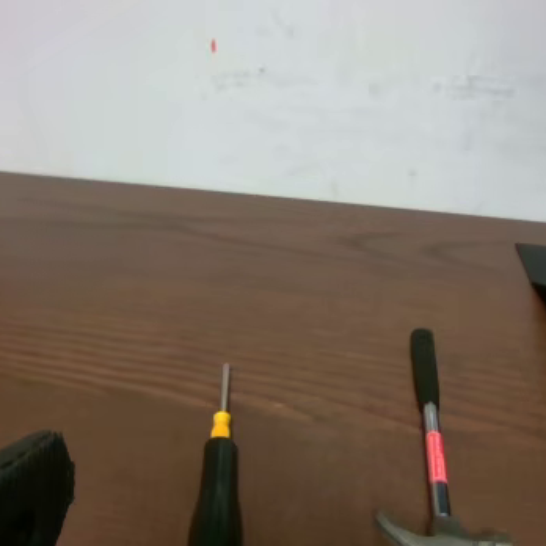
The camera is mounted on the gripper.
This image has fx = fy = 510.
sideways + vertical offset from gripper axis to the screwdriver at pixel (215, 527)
Left: 5.0cm and down: 13.8cm.

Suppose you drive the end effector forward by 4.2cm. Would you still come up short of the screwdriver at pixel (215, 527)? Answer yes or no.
Yes.

